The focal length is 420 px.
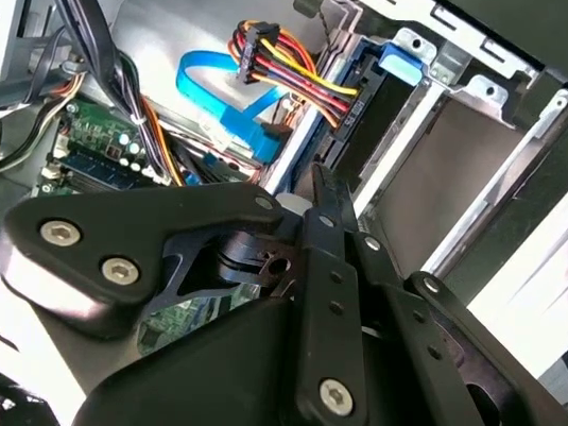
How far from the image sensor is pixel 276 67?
0.170m

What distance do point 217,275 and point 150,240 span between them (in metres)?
0.037

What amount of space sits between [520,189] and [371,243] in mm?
79

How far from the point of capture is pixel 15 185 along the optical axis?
1.137 ft

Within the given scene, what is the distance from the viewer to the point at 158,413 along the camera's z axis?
0.194 ft

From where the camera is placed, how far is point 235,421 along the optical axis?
0.063 metres

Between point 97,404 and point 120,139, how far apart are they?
288mm

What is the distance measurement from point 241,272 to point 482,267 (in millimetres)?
116

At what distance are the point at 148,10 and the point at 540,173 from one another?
274 mm

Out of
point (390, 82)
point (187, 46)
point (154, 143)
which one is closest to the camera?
point (390, 82)

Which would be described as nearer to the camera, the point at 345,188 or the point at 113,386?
the point at 113,386

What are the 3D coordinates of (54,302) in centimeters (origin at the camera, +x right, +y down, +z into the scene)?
(-3.8, 1.5, 7.0)

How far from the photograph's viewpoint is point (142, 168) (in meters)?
0.325

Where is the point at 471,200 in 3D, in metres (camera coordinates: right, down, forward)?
(0.097, -0.007, 0.215)

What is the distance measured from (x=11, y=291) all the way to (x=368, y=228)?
0.285 meters

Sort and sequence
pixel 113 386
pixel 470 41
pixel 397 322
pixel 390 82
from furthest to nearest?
pixel 390 82, pixel 470 41, pixel 397 322, pixel 113 386

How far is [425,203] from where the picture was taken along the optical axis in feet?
0.876

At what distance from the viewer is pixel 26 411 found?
32.7 centimetres

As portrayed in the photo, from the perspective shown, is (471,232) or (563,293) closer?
(471,232)

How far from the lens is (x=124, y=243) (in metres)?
0.080

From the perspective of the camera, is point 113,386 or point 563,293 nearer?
point 113,386

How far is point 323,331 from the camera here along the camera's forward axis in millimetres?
77

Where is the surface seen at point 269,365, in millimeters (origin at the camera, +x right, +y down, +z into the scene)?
(-3, 28, 75)
